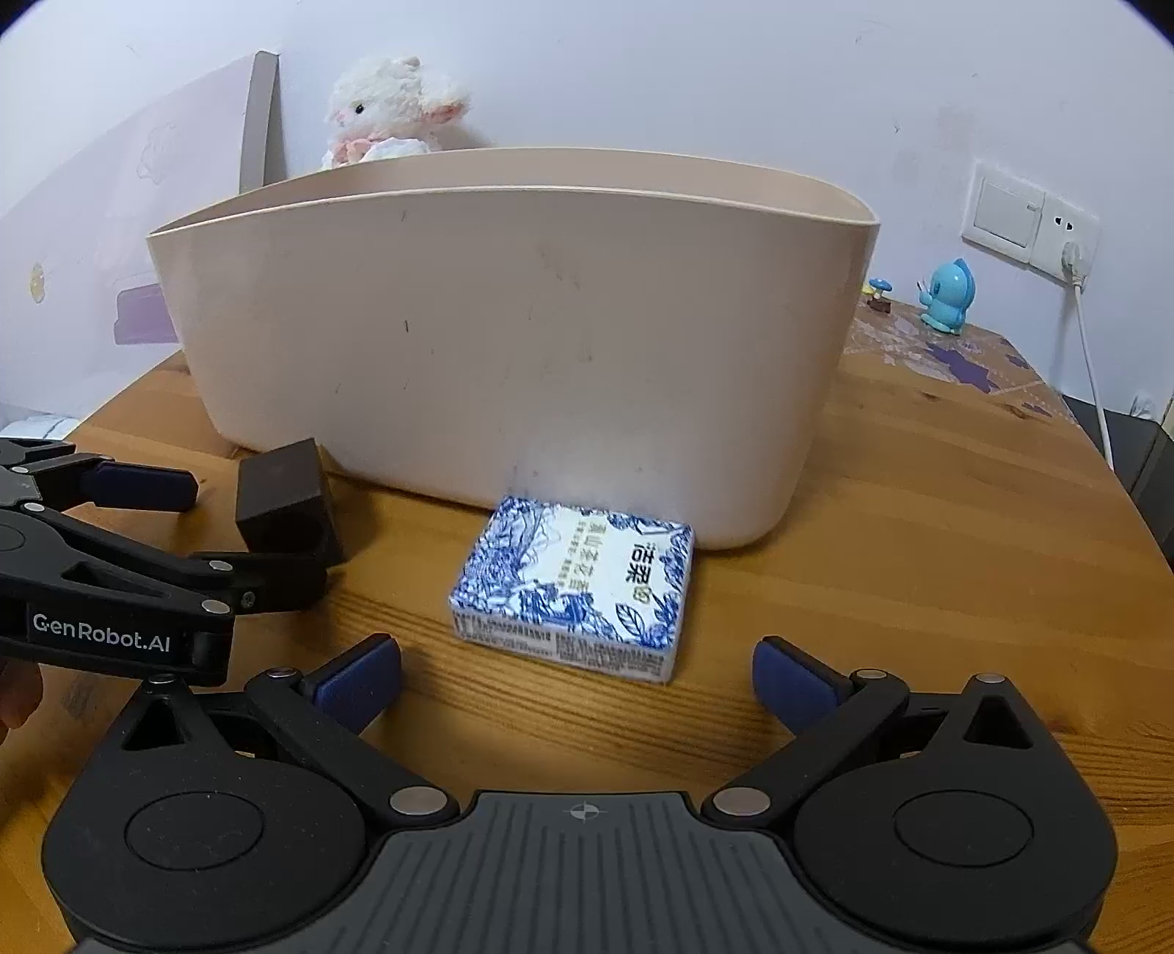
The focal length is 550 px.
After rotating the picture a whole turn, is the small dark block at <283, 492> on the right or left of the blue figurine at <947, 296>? left
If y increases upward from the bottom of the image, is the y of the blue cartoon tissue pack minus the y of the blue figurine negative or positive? negative
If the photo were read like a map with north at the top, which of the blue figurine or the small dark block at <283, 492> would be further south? the small dark block
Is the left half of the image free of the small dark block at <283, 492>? no
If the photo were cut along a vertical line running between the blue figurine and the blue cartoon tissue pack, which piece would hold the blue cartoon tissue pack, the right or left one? left
